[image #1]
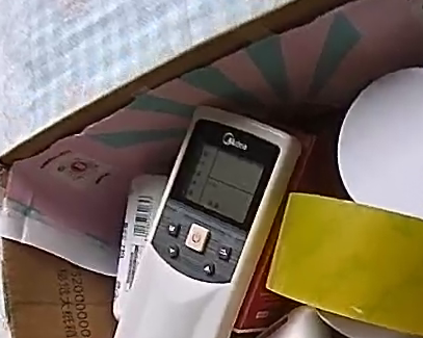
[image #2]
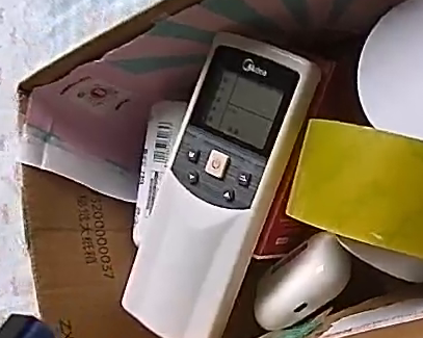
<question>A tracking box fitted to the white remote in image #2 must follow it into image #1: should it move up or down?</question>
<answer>down</answer>
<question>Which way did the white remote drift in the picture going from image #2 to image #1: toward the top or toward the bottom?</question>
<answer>toward the bottom</answer>
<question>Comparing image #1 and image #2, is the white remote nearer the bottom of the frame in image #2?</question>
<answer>no</answer>
